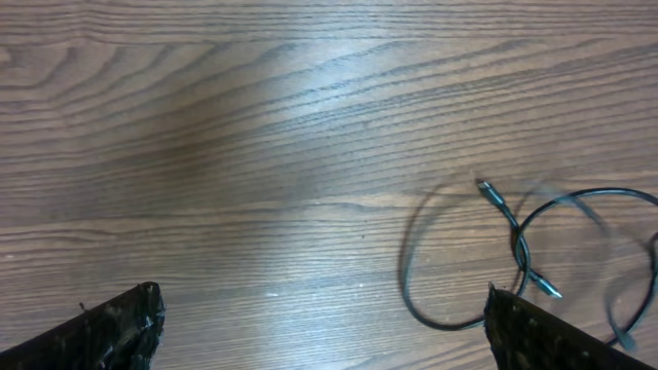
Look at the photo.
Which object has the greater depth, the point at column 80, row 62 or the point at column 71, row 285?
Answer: the point at column 71, row 285
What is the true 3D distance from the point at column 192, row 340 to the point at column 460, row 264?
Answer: about 251 mm
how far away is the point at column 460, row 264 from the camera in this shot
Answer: about 313 mm
